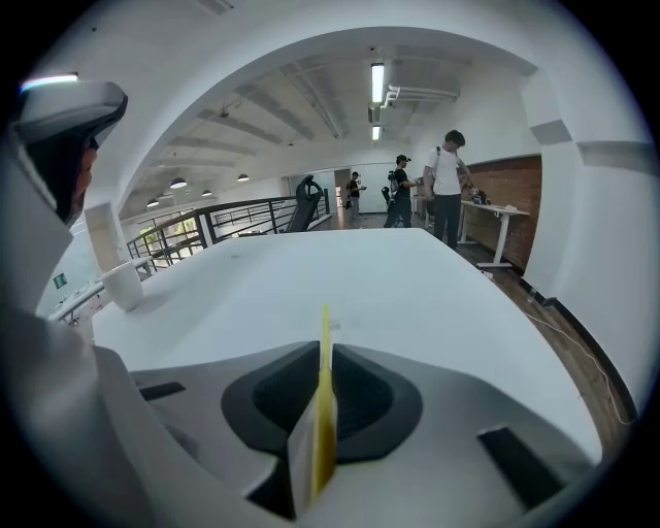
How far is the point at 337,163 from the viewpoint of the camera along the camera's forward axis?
15.581ft

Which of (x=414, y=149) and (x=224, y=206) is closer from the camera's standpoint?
(x=224, y=206)

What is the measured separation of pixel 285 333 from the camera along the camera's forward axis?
5.42 inches

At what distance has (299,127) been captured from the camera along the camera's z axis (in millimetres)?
3763

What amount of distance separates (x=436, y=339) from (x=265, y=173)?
6670 mm

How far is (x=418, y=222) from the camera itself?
3552mm

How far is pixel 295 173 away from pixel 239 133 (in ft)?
7.543

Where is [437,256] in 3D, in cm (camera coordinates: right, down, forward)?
(20.3, -1.3, 25.3)

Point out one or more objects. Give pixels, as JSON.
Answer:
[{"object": "small white cup", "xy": [125, 285]}, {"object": "thin yellow toothbrush", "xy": [325, 333]}]

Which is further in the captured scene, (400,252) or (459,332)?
(400,252)

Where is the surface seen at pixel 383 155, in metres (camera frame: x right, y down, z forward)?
(1.799, -3.550, 4.334)

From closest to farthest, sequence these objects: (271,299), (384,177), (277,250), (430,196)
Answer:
1. (271,299)
2. (277,250)
3. (430,196)
4. (384,177)

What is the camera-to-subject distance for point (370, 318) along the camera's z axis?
147 mm

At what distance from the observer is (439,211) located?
1.563 m

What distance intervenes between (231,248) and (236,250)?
0.050 m

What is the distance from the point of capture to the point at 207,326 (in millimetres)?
146

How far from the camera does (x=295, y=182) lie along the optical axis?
17.968 feet

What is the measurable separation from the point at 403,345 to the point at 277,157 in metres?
6.543
